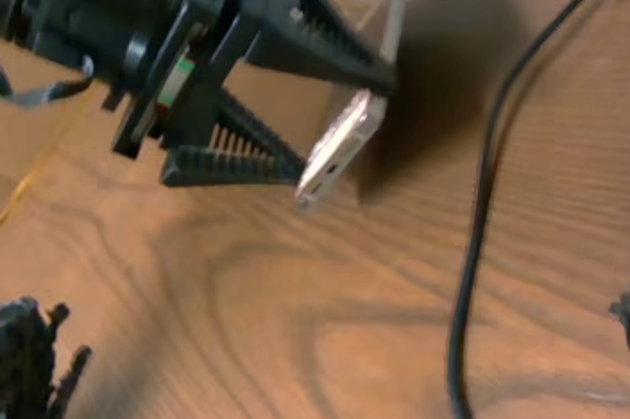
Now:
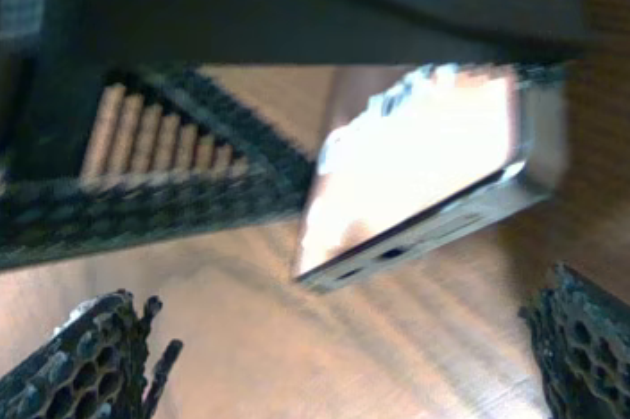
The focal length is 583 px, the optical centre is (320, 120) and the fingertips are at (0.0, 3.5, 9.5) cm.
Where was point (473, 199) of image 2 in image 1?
[354, 130]
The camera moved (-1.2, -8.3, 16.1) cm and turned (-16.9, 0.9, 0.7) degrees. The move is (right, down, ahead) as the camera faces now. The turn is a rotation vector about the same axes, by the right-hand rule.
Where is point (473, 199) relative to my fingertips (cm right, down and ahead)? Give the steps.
Same point in image 1: (354, 130)
Lens distortion: small
Without the rotation = (354, 130) rotated by (16.9, -0.9, -0.7) degrees = (345, -47)
Disparity in y = -47 - 199 = -246 px
Pixels from centre = -47 - 120 = -167 px
Depth = (focal length * move down - pixels from centre * move ahead) / disparity = (583 * (-8.3) - (-167) * 16.1) / (-246) = (-4838.9 - (-2688.7)) / (-246) = -2150.2 / (-246) = 8.7 cm
Right of the camera = (x - centre x) * depth / focal length = (473 - 320) * 8.7 / 583 = 2.3 cm
Down from the camera = (y - centre y) * depth / focal length = (199 - 120) * 8.7 / 583 = 1.2 cm
From the fingertips = (right, down, depth) - fingertips = (2.3, 1.2, 8.7) - (0.0, 3.5, 9.5) = (2.3, -2.3, -0.8) cm
Between the fingers? no
